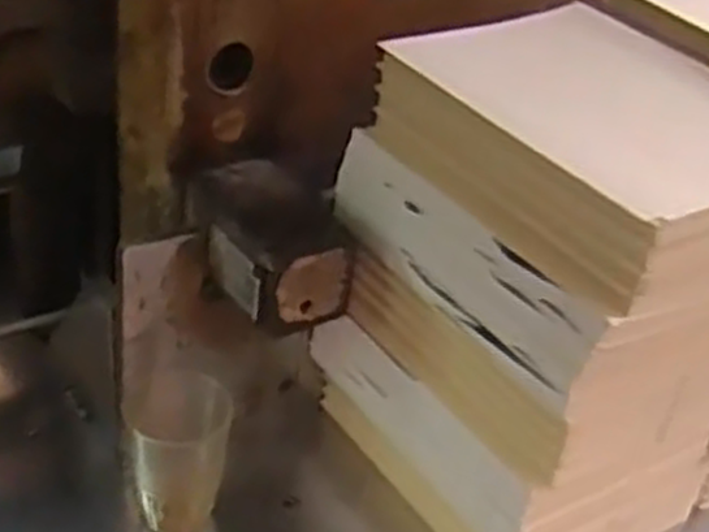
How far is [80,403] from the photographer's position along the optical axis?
28.22 inches

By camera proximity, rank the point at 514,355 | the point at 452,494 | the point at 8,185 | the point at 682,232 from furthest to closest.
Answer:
the point at 8,185, the point at 452,494, the point at 514,355, the point at 682,232

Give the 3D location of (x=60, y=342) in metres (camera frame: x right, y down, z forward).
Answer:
(-0.214, 0.056, 0.730)

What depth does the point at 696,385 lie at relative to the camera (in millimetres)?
591

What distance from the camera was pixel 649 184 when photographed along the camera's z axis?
19.80 inches

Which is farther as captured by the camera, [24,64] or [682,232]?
[24,64]

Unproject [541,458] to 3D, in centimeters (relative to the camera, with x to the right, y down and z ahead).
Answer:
(10.0, 10.3, 54.9)

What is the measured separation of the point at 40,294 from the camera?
78.9 cm

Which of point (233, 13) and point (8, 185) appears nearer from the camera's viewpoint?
point (233, 13)

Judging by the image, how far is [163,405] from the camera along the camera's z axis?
68.2 centimetres

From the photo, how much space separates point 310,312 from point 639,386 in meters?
0.189

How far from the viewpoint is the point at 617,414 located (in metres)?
0.555

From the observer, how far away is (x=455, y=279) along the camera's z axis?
0.571 meters

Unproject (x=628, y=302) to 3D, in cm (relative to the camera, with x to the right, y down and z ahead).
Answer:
(13.1, 1.8, 50.2)

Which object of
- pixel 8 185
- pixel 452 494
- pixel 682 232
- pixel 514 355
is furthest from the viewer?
pixel 8 185

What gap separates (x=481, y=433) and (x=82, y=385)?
0.967 feet

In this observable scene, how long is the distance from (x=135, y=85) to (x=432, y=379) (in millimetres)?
252

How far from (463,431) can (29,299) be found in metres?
0.383

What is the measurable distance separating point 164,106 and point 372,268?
15.9 centimetres

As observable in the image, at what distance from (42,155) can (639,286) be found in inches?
16.81

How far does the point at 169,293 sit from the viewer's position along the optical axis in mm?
616

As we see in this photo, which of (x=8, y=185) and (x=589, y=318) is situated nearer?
(x=589, y=318)

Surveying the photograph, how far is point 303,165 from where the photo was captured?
2.135 ft
